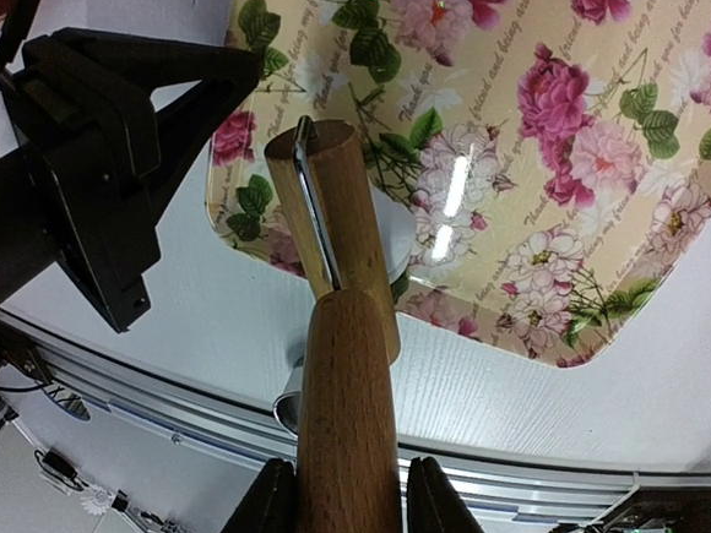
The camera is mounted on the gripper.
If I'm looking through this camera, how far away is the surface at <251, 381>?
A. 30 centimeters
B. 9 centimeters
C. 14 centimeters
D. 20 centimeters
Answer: A
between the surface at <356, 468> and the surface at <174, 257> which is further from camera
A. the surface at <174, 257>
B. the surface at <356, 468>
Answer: A
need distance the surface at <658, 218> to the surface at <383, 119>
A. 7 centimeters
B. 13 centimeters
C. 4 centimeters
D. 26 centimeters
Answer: B
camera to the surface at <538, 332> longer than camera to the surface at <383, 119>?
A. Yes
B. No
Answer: A
